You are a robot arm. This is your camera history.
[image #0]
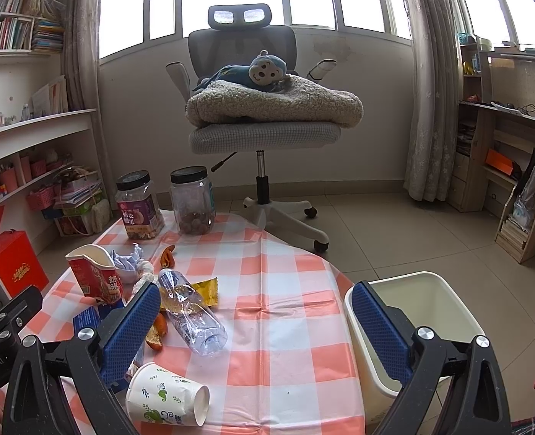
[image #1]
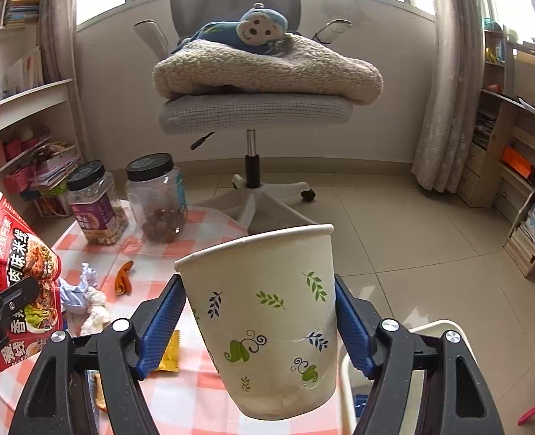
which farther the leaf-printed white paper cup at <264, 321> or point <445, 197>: point <445, 197>
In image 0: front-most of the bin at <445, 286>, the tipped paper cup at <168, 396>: the tipped paper cup
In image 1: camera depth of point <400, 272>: 70.5 cm
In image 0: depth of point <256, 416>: 19.6 cm
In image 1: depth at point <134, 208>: 39.8 cm
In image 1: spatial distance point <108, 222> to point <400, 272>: 86.0 cm
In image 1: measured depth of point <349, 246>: 81.3 cm
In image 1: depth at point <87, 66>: 83.4 cm
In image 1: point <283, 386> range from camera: 7.7 cm
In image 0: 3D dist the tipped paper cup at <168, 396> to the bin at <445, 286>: 47.8 cm
